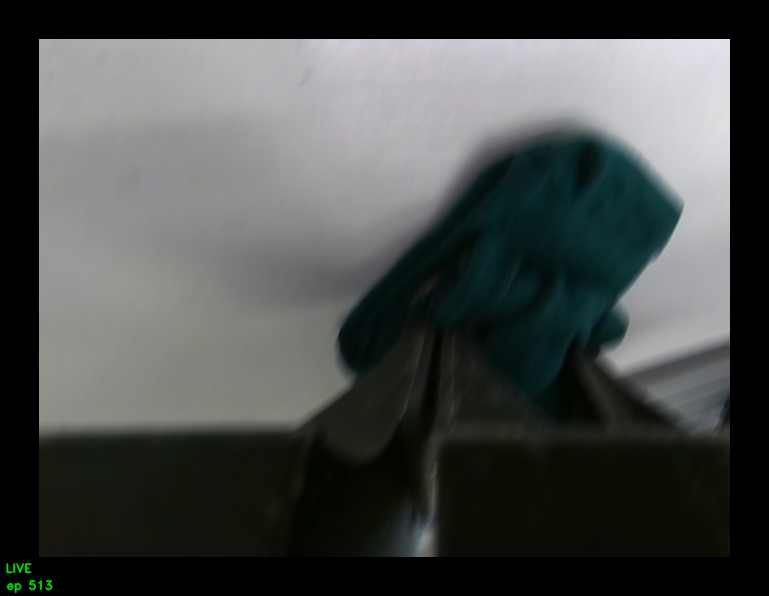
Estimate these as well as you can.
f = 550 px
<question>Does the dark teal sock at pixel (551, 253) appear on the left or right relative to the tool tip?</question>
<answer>Right.</answer>
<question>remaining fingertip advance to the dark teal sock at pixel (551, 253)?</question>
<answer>Approximately 1.7 centimetres.</answer>
